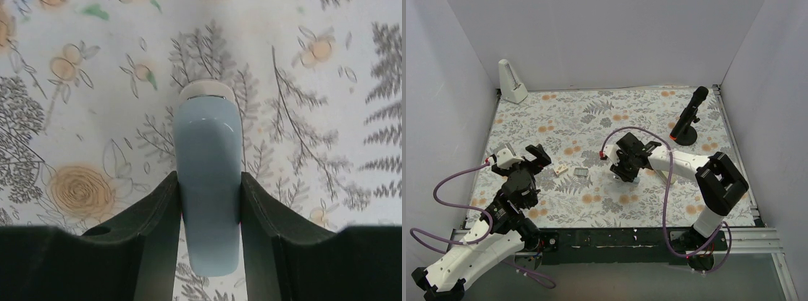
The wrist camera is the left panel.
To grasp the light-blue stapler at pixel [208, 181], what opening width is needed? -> Something like 0.027 meters.
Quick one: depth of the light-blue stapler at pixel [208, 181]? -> Maybe 0.121 meters.
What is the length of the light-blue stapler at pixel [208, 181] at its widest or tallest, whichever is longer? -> Probably 0.101 meters.
